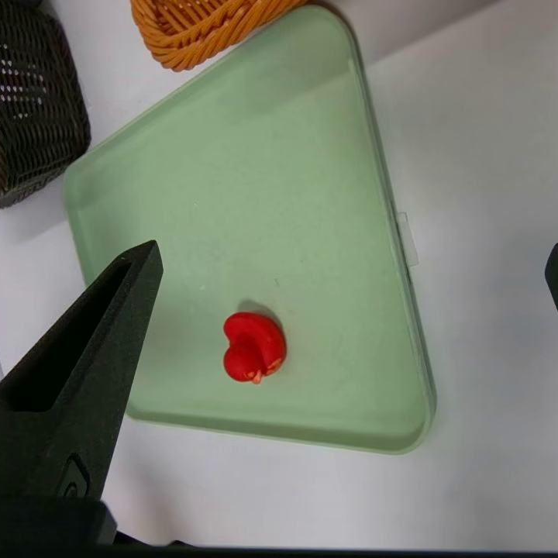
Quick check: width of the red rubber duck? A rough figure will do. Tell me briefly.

0.04 m

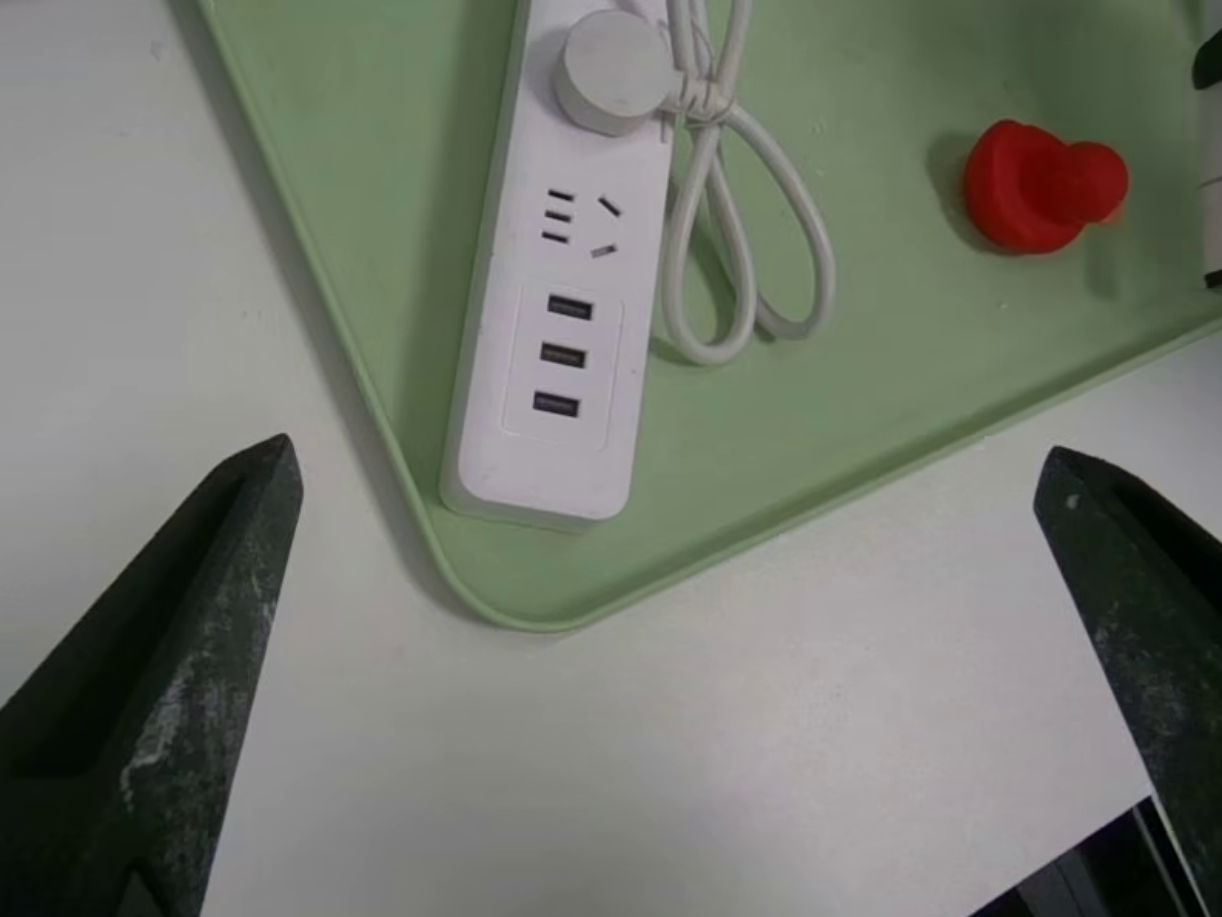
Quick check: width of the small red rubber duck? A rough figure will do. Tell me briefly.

0.05 m

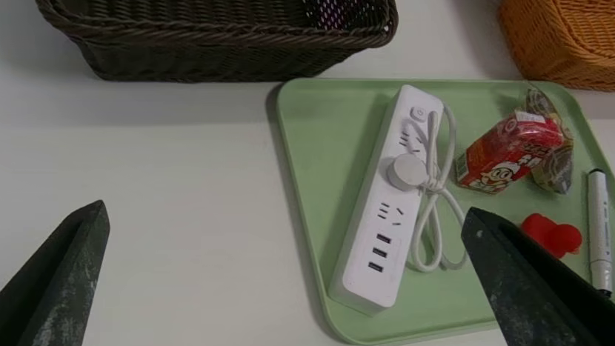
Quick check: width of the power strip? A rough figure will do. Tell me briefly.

0.05 m

